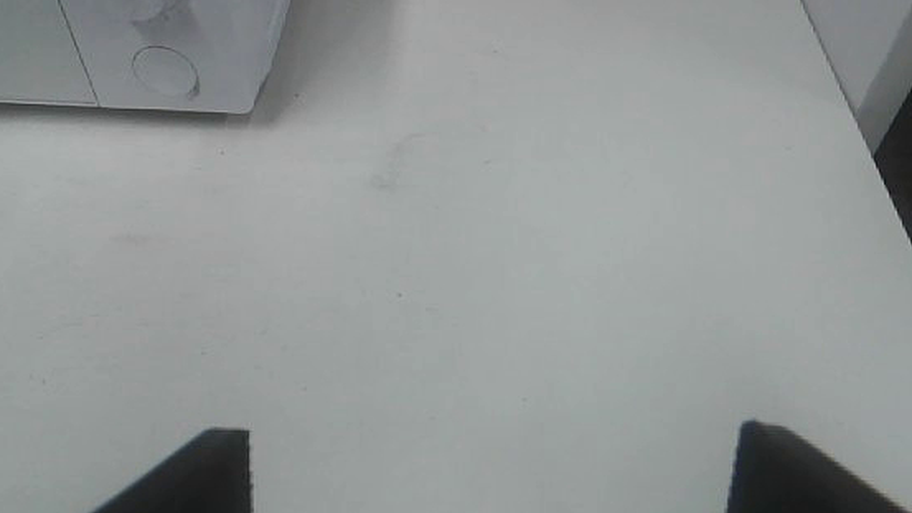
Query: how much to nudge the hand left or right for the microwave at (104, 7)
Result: 20.3 centimetres left
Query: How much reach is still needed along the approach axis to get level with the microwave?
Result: 37.8 centimetres
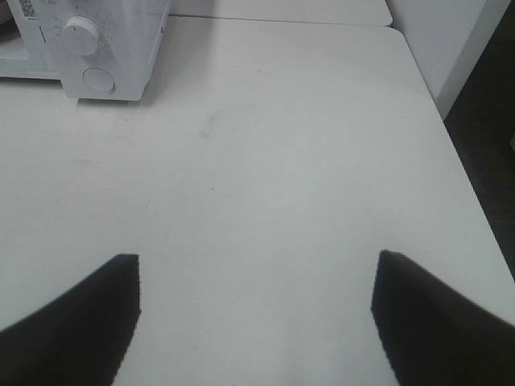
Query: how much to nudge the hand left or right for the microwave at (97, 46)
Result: 16.4 centimetres left
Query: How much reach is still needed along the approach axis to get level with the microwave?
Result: 35.9 centimetres
